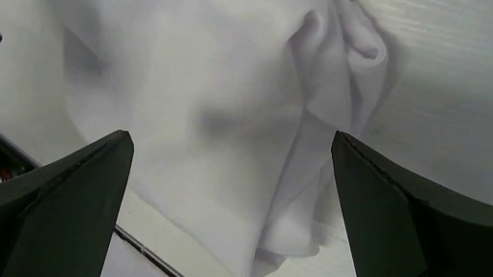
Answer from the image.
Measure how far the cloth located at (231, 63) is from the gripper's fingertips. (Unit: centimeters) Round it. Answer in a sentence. Distance is 4 centimetres.
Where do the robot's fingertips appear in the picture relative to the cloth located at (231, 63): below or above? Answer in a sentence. The robot's fingertips appear below the cloth located at (231, 63) in the picture.
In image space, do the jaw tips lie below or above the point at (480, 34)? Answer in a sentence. In the picture, the jaw tips are below the point at (480, 34).
